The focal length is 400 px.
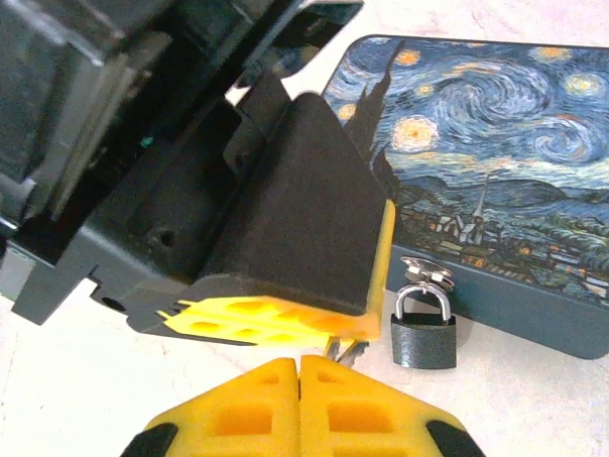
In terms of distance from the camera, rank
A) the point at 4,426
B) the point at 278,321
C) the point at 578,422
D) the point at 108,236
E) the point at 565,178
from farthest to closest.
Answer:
the point at 4,426
the point at 578,422
the point at 565,178
the point at 278,321
the point at 108,236

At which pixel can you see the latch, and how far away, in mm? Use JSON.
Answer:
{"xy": [427, 273], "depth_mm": 180}

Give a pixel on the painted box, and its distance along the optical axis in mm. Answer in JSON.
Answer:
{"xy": [500, 138], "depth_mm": 181}

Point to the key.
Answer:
(352,355)

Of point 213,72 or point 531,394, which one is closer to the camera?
point 213,72

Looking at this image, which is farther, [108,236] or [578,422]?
[578,422]

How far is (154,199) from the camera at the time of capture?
2.78 inches

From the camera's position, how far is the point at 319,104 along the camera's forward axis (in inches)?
3.87

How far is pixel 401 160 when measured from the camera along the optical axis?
190 mm

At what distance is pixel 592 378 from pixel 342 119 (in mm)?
177

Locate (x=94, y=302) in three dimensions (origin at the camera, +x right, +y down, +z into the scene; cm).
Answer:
(-16.2, 5.7, 29.8)

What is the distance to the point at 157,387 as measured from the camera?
25.1 cm

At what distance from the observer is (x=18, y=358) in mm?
294

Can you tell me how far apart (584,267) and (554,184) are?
37 millimetres

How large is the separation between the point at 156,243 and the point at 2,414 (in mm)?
308

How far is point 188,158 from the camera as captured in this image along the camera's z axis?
0.077 metres

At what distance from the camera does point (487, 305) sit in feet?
0.610

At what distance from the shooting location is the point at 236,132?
0.085 metres

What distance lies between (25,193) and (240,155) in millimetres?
40

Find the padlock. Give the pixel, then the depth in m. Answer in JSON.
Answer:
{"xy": [425, 330], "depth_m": 0.195}

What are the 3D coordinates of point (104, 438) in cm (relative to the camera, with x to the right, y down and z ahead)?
(-12.7, 13.3, 24.4)
